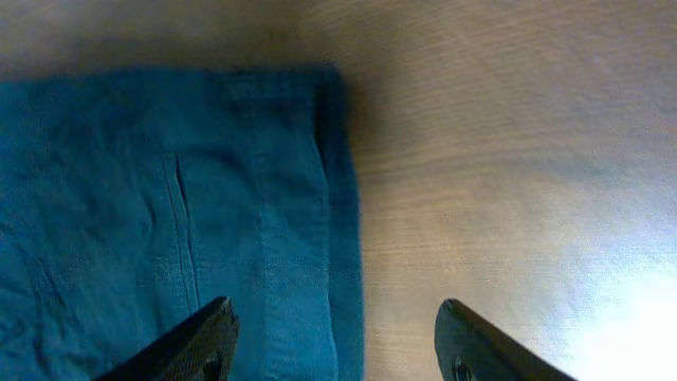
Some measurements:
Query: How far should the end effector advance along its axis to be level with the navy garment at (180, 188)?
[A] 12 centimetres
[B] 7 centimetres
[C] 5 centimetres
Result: [A]
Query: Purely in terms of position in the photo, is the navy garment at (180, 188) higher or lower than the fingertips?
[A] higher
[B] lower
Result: [A]
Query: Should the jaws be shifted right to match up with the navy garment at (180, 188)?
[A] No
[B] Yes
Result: [A]
